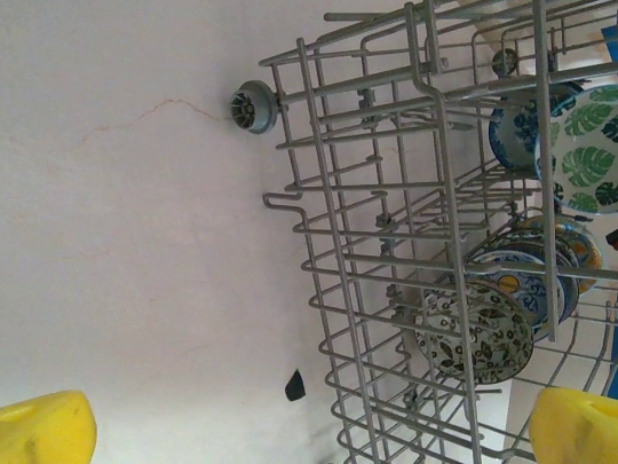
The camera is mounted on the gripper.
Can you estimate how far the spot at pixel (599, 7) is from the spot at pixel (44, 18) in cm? 58.8 cm.
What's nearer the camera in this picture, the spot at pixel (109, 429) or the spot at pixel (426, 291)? The spot at pixel (109, 429).
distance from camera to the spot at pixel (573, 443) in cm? 7.9 cm.
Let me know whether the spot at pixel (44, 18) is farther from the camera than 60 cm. No.
